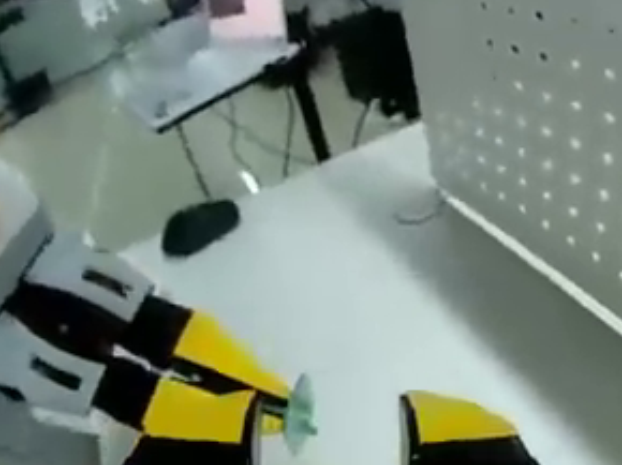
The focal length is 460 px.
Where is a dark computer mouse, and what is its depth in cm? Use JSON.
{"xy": [196, 226], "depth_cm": 49.5}
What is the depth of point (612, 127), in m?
0.218
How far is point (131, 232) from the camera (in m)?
2.770
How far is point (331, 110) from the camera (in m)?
3.115
